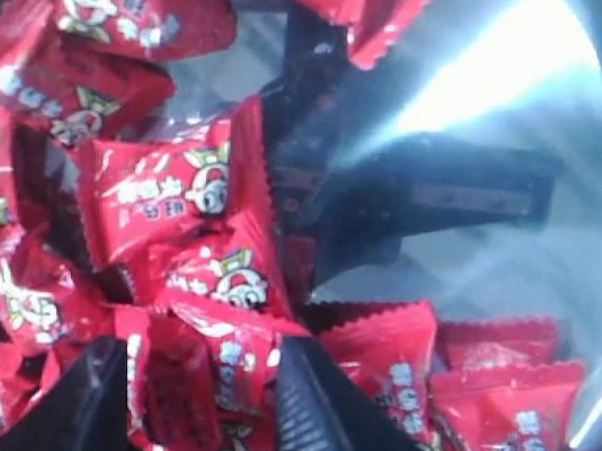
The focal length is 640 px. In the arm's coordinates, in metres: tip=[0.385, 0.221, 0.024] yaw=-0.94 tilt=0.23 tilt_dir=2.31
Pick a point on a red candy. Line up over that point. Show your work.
Red candy: pixel (505, 414)
Spot straight below the gripper: (221, 334)
Error right in the picture ≈ 0.060 m
Error up in the picture ≈ -0.016 m
Picture right, in the arm's axes = (cos(yaw), sin(yaw)) = (cos(-0.94), sin(-0.94)) = (0.590, -0.808)
Picture up, in the arm's axes = (-sin(yaw), cos(yaw)) = (0.808, 0.590)
Move = error right × picture right + error up × picture up = 0.060 × (0.590, -0.808) + (-0.016) × (0.808, 0.590) = (0.022, -0.058) m
Goal = tip + move = (0.385, 0.221) + (0.022, -0.058) = (0.407, 0.163) m
Length of the move = √(0.022² + (-0.058)²) = 0.062 m
Lined up before the move (within 0.02 m)? 0.062 ≥ 0.02, so no
